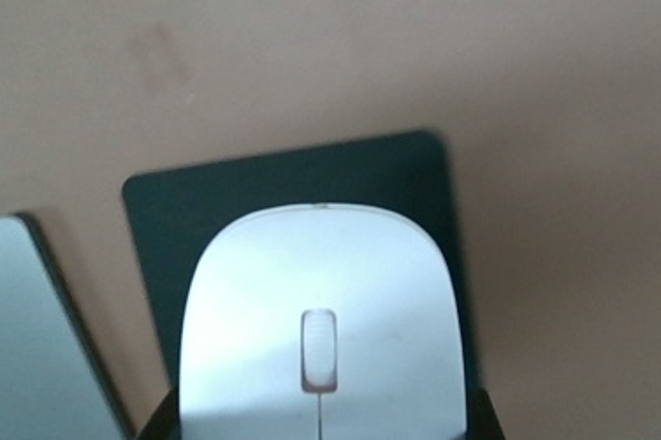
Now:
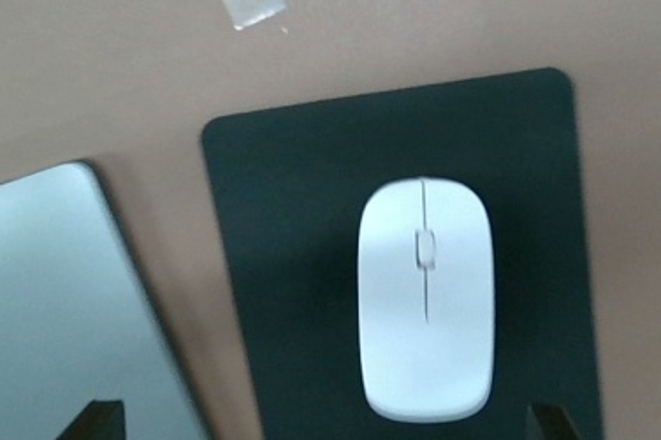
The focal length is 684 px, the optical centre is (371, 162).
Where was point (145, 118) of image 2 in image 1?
[72, 176]
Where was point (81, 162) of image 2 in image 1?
[19, 215]
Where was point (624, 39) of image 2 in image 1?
[491, 102]
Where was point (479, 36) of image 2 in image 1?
[360, 101]
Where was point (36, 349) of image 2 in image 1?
out of view
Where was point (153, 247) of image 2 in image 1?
[84, 288]
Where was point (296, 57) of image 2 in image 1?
[200, 121]
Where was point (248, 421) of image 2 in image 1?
out of view
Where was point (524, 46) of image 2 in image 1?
[401, 109]
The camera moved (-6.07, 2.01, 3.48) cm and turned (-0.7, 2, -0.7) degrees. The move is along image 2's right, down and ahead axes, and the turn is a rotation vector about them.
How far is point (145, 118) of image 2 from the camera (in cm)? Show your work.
Match in image 1: (72, 176)
Lens distortion: small
With the camera's turn undone = (72, 176) rotated by (0.7, -2, 0.7) degrees = (43, 164)
Parallax in x = 43 - 145 = -102 px
Pixels from centre = 43 - 371 = -328 px
Depth = (focal length · move right - pixels from centre · move ahead) / parallax = (684 · (-6.07) - (-328) · 3.48) / (-102) = (-4151.88 - (-1141.44)) / (-102) = -3010.44 / (-102) = 29.5 cm
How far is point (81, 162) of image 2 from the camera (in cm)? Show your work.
Match in image 1: (19, 215)
Lens distortion: small
With the camera's turn undone = (19, 215) rotated by (0.7, -2, 0.7) degrees = (-12, 203)
Parallax in x = -12 - 81 = -93 px
Pixels from centre = -12 - 371 = -383 px
Depth = (focal length · move right - pixels from centre · move ahead) / parallax = (684 · (-6.07) - (-383) · 3.48) / (-93) = (-4151.88 - (-1332.84)) / (-93) = -2819.04 / (-93) = 30.3 cm
